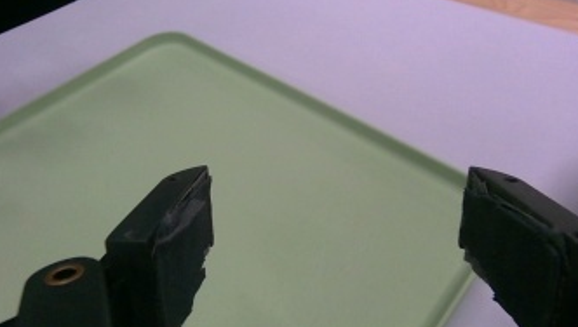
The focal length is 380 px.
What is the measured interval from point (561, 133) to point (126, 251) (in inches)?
12.17

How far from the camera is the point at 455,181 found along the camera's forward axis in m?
0.247

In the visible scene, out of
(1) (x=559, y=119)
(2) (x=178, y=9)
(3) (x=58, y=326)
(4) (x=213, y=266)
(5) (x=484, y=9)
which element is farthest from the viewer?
(2) (x=178, y=9)

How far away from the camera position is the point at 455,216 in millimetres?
235

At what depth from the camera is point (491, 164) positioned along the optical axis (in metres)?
0.261

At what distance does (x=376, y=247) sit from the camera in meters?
0.229

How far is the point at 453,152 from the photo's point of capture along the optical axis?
272 millimetres

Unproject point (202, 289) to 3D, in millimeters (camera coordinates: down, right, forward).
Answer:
(76, -52, 227)

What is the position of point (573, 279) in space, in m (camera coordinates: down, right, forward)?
(0.021, 0.051, 0.064)

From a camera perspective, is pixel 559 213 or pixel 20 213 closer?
pixel 559 213

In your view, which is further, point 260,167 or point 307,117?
point 307,117

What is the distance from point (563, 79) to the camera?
306 mm

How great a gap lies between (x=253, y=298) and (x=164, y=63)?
10.63 inches

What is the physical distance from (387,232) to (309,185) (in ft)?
0.209

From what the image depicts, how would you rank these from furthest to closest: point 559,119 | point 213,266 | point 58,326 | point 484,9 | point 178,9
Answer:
point 178,9, point 484,9, point 559,119, point 213,266, point 58,326

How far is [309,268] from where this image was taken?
226 millimetres

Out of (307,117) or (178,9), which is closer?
(307,117)

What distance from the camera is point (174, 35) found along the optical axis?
0.409m

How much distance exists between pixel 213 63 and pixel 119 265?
0.333 meters

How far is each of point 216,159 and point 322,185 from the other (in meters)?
0.087

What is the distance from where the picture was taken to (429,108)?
30.4 cm

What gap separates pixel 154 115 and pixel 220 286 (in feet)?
0.590

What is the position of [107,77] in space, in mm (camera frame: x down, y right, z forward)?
(-87, -182, 387)
